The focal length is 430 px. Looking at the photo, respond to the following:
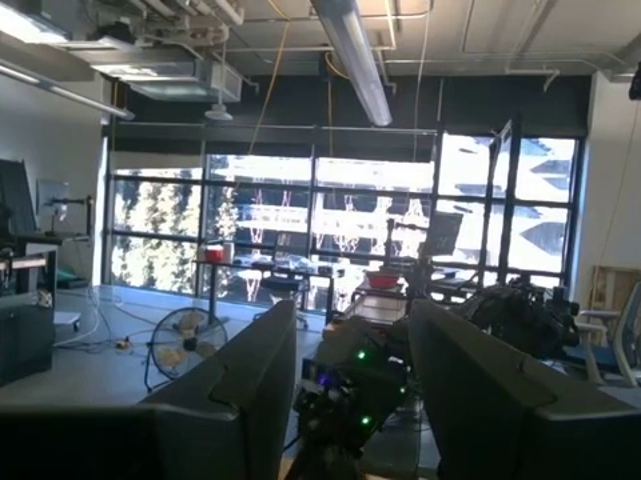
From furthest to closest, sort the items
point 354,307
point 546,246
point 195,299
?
1. point 195,299
2. point 546,246
3. point 354,307

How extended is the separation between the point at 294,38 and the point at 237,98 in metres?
1.105

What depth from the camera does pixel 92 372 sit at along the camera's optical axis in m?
3.134

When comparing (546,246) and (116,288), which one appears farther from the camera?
(116,288)

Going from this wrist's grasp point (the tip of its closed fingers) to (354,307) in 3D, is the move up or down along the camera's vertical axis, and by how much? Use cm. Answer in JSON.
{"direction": "down", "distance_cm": 34.7}

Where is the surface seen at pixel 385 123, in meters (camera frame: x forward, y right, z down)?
(4.416, 0.659, -1.189)

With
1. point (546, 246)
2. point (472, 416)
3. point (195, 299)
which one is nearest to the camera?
point (472, 416)

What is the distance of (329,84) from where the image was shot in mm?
4575

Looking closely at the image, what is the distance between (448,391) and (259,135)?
193.82 inches

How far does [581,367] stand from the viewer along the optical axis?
266.3cm

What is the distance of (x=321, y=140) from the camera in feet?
15.274

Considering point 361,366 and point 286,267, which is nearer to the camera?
point 361,366

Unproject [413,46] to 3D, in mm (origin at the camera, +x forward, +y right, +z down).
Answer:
(3887, 834, -1746)

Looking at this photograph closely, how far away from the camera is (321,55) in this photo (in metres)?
4.177

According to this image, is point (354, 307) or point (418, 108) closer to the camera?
point (354, 307)

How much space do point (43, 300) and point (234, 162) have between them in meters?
2.377

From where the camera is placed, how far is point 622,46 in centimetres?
363.0

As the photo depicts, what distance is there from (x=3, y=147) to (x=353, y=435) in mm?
5077

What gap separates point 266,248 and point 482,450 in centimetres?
470.5

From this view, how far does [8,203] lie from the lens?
3.506m

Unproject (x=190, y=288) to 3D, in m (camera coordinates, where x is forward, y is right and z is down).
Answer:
(4.935, -1.489, 0.558)

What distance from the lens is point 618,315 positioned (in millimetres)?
2690

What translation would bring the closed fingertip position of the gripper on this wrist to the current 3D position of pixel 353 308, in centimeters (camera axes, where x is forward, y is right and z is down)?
(222.3, 16.6, 35.1)

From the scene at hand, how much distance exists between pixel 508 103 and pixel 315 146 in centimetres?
199.7

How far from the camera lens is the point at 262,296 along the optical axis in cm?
465.3

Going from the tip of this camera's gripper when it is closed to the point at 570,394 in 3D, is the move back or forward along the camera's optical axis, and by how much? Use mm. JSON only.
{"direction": "back", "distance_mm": 48}

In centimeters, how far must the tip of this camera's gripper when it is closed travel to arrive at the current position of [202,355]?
318.9
